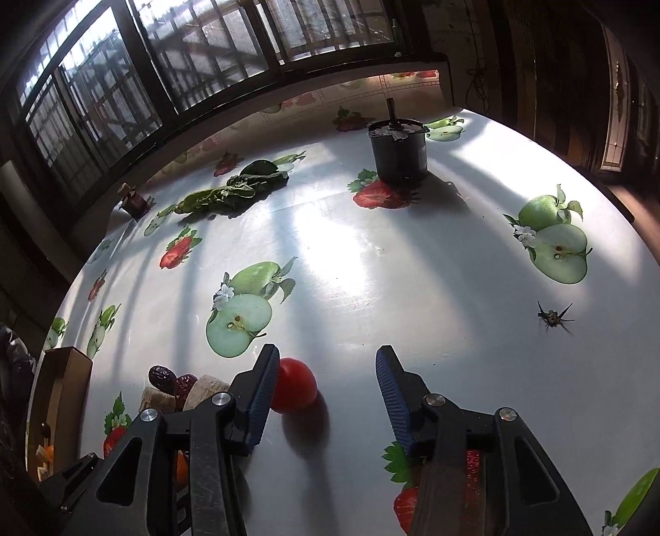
Question: The spot at pixel (268, 116) is how far from the camera? A rough figure will do. Write numbers in words.
Answer: Forty-two centimetres.

Question: farther from camera: the spot at pixel (370, 280) than the spot at pixel (167, 188)?
Answer: No.

Question: Judging from the image, how far is the spot at pixel (268, 116) from the spot at pixel (389, 256)? A rough figure will do. Write numbers in words.
Answer: Forty-three centimetres.

Question: closer one? the spot at pixel (323, 211) / the spot at pixel (165, 222)
Answer: The spot at pixel (323, 211).

